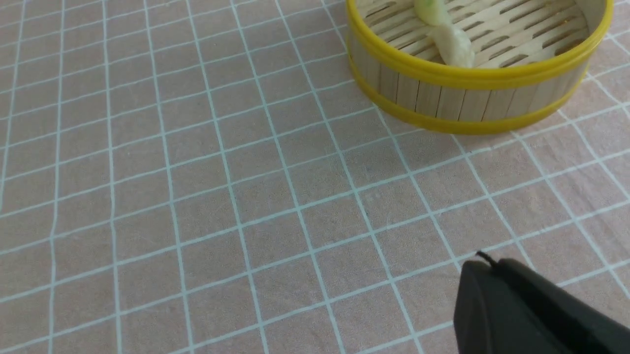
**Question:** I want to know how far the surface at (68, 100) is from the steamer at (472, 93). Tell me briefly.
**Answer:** I get 38.0 cm.

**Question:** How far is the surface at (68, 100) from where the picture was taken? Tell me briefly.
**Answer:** Roughly 44.3 cm from the viewpoint.

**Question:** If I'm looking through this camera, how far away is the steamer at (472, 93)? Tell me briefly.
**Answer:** Depth: 34.2 cm.

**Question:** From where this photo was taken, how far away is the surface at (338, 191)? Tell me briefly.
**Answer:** 36.0 cm.

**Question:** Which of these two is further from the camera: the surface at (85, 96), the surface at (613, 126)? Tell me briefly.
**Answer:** Looks like the surface at (85, 96).

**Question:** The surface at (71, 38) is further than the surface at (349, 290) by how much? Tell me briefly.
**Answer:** 18.1 cm, approximately.

